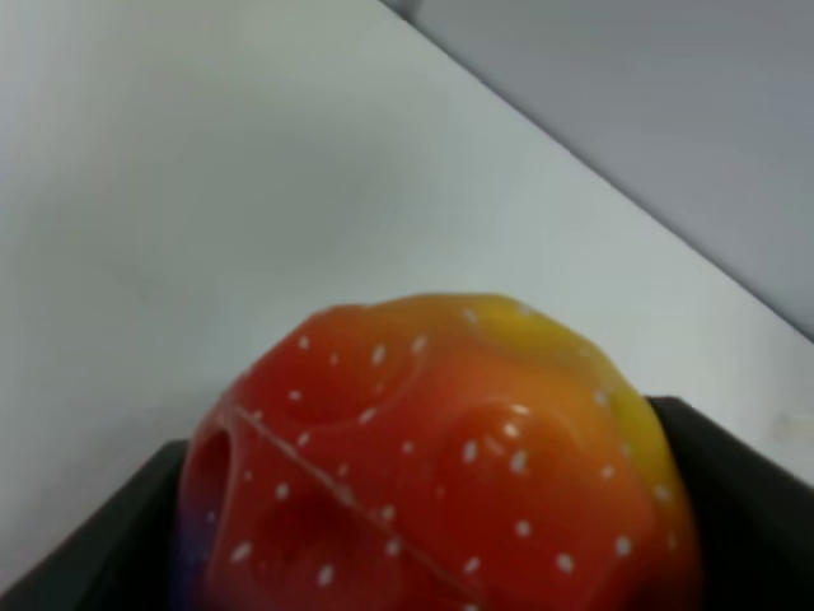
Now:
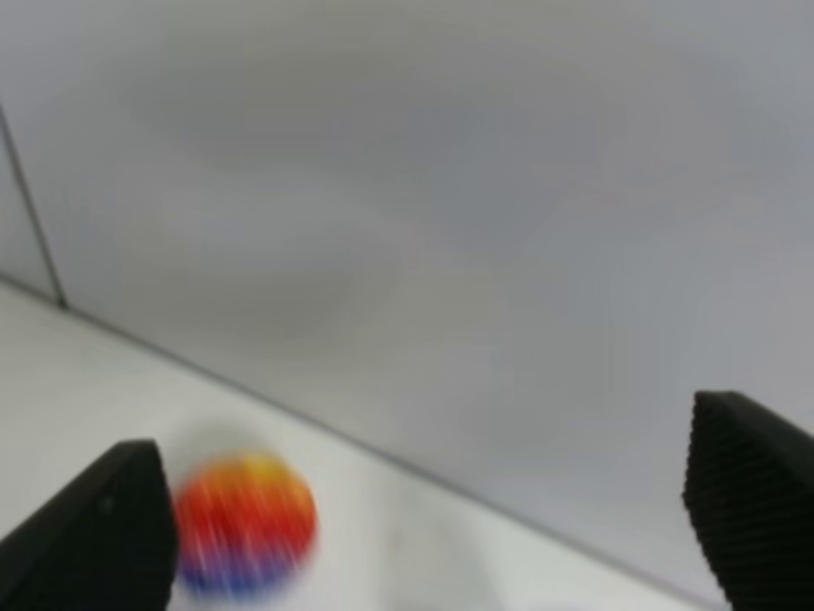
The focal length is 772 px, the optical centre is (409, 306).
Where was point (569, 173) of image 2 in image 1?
out of view
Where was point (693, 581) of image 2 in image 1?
out of view
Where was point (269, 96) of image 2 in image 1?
out of view
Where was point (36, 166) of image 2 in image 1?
out of view
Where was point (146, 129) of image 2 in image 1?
out of view
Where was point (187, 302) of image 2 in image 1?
[567, 42]
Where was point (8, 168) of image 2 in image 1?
out of view
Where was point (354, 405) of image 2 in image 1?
[751, 235]
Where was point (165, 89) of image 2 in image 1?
out of view
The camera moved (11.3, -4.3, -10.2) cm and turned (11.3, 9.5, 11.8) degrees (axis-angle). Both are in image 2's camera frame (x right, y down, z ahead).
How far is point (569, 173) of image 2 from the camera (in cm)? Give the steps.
Match in image 1: out of view, so can't triangulate
Depth by eye ≈ 26.7 cm
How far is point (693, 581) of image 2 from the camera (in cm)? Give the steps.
Match in image 1: out of view, so can't triangulate
Depth by eye ≈ 43.9 cm
